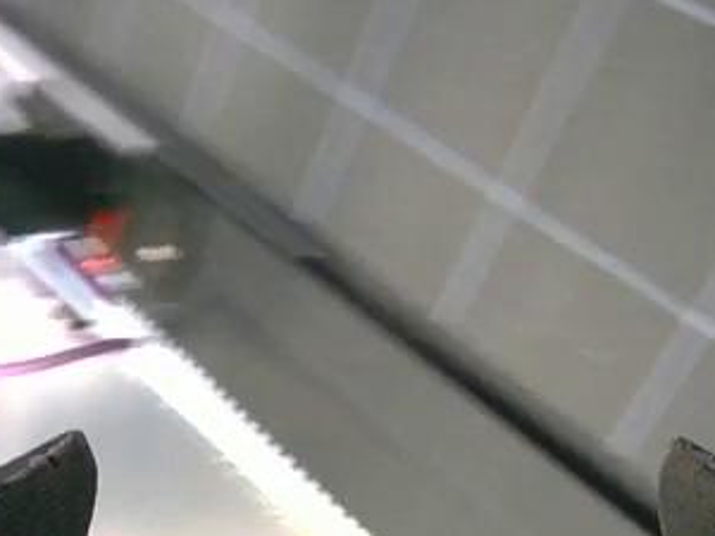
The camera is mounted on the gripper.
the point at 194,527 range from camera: 593 mm
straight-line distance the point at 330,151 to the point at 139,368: 212 mm
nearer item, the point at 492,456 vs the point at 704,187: the point at 704,187
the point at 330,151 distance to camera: 512 mm
